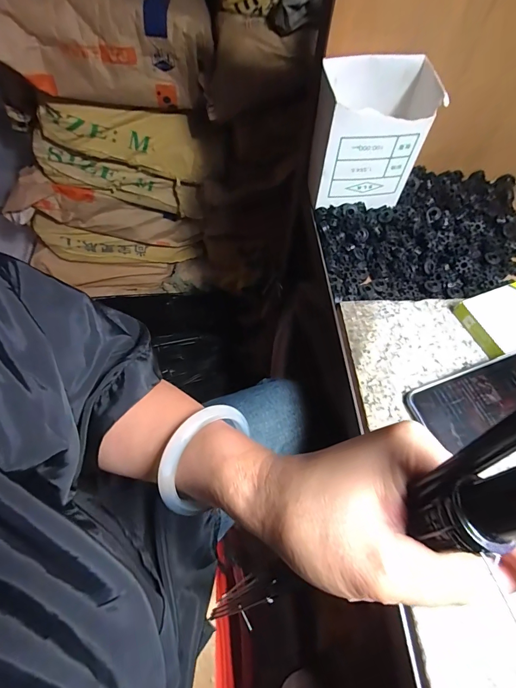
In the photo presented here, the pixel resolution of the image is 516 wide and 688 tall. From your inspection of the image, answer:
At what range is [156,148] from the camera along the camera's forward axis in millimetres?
884

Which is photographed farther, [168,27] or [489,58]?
[168,27]

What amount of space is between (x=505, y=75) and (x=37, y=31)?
811 millimetres

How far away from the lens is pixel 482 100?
0.46 m

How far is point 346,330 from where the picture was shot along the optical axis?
0.38 metres

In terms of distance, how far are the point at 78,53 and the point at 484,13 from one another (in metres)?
0.70

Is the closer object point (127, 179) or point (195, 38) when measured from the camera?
point (195, 38)

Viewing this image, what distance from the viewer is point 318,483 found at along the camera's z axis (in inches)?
5.86

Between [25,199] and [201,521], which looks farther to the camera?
[25,199]

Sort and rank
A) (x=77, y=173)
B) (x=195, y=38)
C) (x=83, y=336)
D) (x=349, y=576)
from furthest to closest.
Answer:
(x=77, y=173)
(x=195, y=38)
(x=83, y=336)
(x=349, y=576)

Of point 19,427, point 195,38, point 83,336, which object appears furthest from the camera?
point 195,38

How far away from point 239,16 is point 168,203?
457 millimetres

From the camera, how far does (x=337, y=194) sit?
462 mm

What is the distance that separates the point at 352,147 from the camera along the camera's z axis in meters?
0.41

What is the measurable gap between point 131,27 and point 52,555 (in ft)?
2.90

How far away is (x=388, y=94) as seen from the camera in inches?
16.83

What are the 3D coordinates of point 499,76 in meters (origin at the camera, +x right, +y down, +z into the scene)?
(0.299, -0.331, 0.438)

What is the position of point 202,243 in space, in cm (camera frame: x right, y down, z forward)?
(-19.1, -34.7, 122.0)

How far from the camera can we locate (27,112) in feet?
3.08

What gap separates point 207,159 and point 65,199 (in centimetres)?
43.8

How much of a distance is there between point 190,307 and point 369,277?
984mm

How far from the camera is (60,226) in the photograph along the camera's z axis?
1.10m

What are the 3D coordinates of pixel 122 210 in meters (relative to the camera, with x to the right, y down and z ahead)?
(-0.412, -0.407, 1.072)
